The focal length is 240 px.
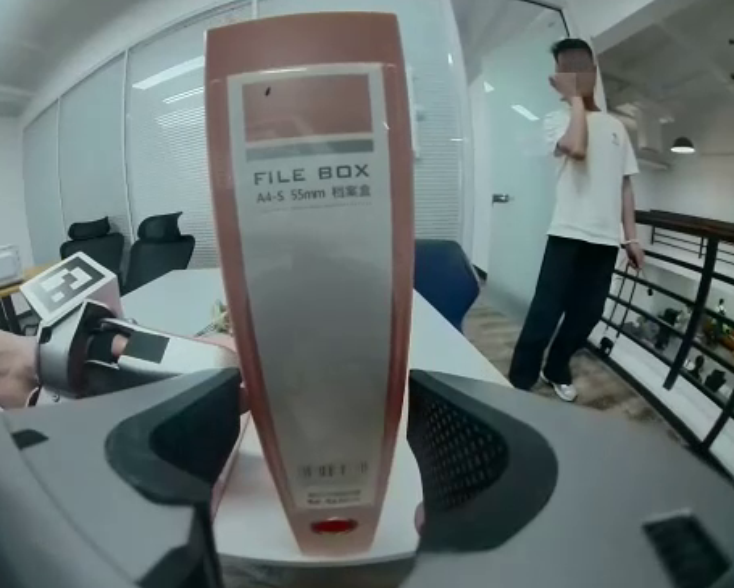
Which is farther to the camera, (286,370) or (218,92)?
(286,370)

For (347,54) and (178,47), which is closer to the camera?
(347,54)

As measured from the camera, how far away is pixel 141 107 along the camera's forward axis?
0.90 m

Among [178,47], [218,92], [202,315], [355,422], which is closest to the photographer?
[218,92]

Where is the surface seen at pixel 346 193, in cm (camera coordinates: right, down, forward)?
(-0.5, -2.6, 6.1)

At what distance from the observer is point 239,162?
5.2cm

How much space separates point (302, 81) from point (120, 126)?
2235 mm

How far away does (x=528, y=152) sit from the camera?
1.60 metres

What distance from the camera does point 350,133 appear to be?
0.06 meters

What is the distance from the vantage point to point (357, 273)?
0.07 meters

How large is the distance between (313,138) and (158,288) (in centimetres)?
100.3

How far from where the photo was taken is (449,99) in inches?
41.77

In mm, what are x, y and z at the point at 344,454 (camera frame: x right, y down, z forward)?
(-7, 70, 100)

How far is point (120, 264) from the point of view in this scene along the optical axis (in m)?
1.22

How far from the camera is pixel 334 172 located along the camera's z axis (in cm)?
5.8

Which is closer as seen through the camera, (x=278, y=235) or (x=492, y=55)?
(x=278, y=235)

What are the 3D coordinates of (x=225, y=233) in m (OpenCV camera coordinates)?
(-0.039, -0.016, 0.058)

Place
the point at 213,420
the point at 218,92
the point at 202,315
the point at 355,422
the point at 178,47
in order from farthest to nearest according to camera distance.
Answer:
the point at 178,47
the point at 202,315
the point at 355,422
the point at 213,420
the point at 218,92

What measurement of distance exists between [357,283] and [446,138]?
4.643 feet

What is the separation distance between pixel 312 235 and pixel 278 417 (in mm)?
69

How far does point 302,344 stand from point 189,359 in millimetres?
99

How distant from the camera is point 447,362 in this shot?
42.1 cm

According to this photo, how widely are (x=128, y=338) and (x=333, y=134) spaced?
0.573 feet
